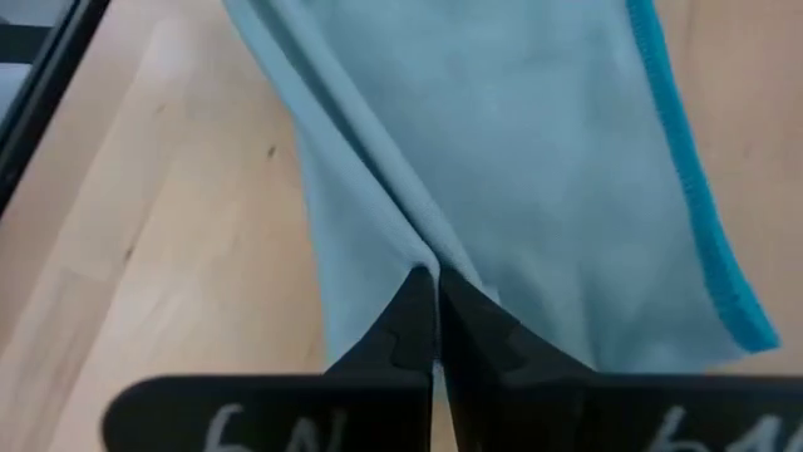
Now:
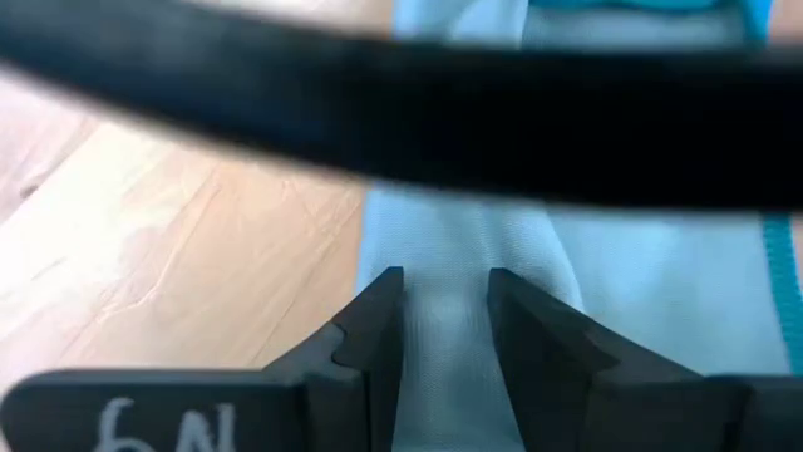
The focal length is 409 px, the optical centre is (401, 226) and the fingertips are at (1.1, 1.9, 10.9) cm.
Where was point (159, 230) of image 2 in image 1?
[224, 258]
